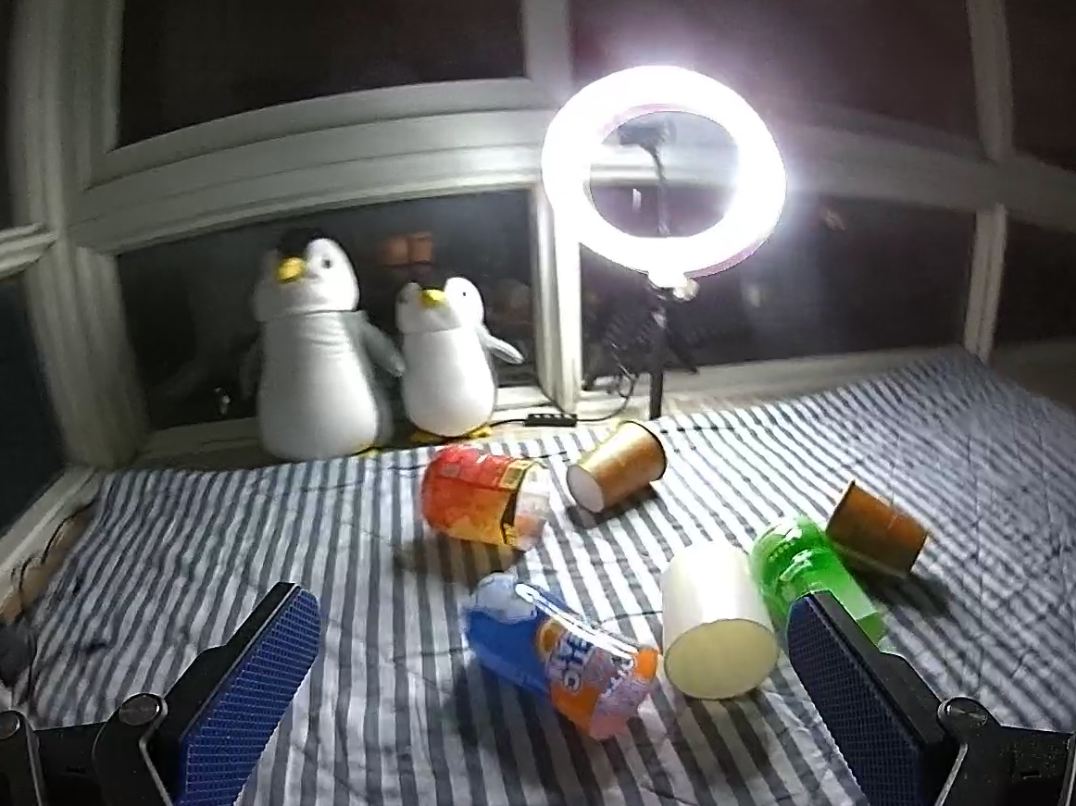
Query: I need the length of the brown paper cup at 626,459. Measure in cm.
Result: Approx. 10.4 cm
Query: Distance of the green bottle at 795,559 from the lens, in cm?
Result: Approx. 38.9 cm
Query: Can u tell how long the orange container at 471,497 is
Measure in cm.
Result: Approx. 11.8 cm
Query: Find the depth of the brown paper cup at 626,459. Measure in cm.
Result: Approx. 55.1 cm
